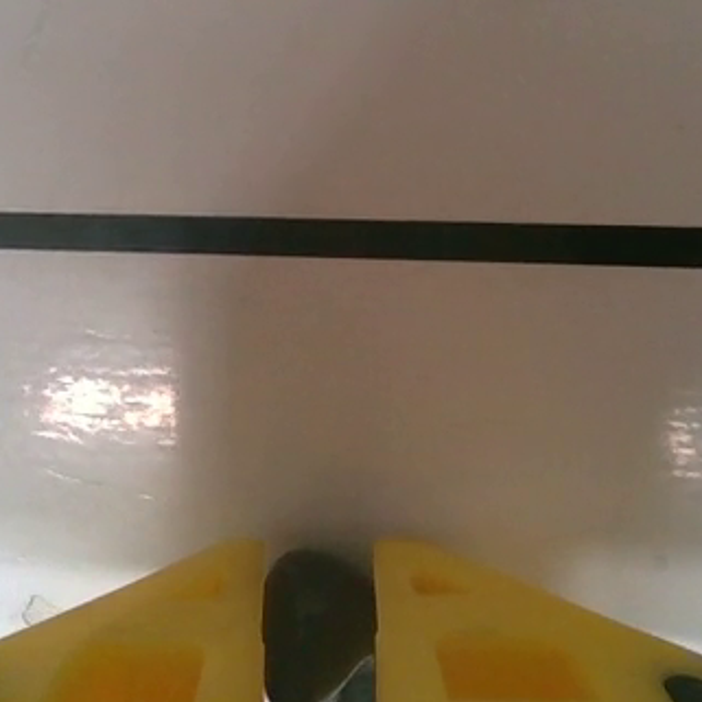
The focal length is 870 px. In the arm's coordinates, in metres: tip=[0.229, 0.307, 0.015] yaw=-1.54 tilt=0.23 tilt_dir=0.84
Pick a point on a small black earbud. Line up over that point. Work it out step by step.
Small black earbud: at (311, 637)
Where the gripper would land: (320, 588)
Gap right in the image ≈ 0.000 m
Gap up in the image ≈ -0.004 m
Image right, in the arm's axes = (cos(yaw), sin(yaw)) = (cos(-1.54), sin(-1.54)) = (0.031, -1.000)
Image up, in the arm's axes = (-sin(yaw), cos(yaw)) = (1.000, 0.031)
Move = gap right × image right + gap up × image up = 0.000 × (0.031, -1.000) + (-0.004) × (1.000, 0.031) = (-0.004, 0.000) m
New position = tip + move = (0.229, 0.307) + (-0.004, 0.000) = (0.225, 0.307) m
Distance to move = √((-0.004)² + 0.000²) = 0.004 m
Lined up before moving (within 0.02 m)? 0.004 < 0.02, so yes
